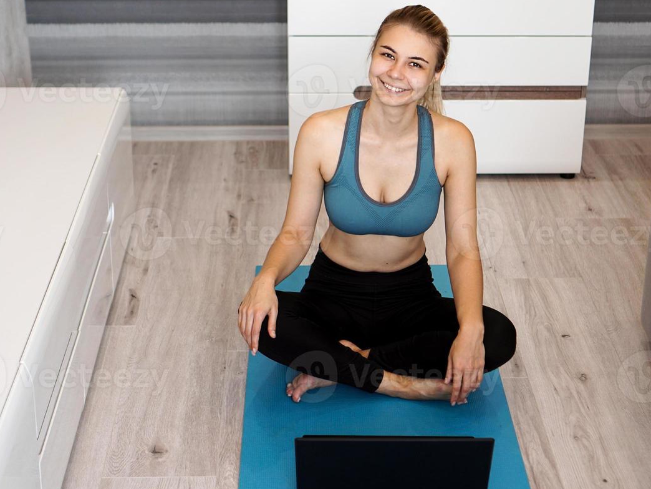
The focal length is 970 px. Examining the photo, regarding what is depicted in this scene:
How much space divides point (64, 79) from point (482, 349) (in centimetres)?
214

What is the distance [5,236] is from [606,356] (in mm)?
1455

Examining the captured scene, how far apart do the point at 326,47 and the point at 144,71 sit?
0.80 meters

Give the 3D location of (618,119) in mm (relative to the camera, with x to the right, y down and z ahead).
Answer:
(1114, -475, 3666)

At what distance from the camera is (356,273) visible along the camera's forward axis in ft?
7.34

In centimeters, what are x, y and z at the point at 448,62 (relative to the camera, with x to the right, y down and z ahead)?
(39, -59, 312)

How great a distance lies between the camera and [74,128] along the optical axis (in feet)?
8.61

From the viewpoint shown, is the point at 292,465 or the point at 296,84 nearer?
the point at 292,465

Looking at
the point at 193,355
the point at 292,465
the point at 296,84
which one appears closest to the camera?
the point at 292,465

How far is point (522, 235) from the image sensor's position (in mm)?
3009

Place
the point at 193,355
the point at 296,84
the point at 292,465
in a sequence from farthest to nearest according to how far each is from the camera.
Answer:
the point at 296,84 → the point at 193,355 → the point at 292,465

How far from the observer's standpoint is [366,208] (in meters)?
2.11

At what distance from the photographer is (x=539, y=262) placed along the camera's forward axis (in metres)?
2.85

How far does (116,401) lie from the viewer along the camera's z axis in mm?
2253

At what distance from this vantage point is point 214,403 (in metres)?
2.25

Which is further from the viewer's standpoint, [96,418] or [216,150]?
[216,150]

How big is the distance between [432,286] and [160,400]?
689 millimetres

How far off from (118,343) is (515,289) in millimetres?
1091

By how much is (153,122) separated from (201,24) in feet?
1.37

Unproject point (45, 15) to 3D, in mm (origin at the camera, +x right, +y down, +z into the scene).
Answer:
(-987, -804, 3457)

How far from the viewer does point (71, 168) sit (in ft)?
7.88

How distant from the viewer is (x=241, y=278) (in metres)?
2.76
